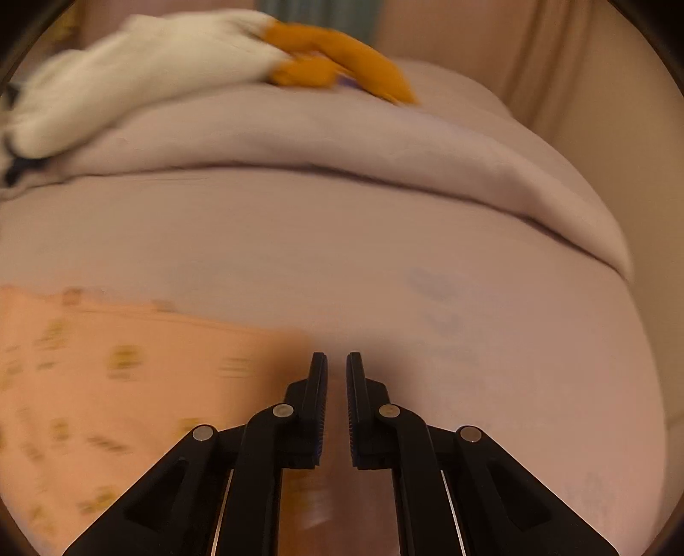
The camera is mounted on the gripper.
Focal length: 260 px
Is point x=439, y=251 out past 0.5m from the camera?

No

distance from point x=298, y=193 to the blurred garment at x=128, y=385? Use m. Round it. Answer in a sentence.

From point x=298, y=193 to the blurred garment at x=128, y=385 it is 0.24m.

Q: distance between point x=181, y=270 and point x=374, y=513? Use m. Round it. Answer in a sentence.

As the crow flies, point x=181, y=270 to point x=374, y=513 is 0.23m.

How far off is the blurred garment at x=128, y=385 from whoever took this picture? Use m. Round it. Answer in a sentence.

From where the picture was taken, the blurred garment at x=128, y=385 is about 0.13m away.

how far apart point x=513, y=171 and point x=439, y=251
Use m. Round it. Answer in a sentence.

The distance of point x=513, y=171 from point x=439, y=251 is about 0.17m.

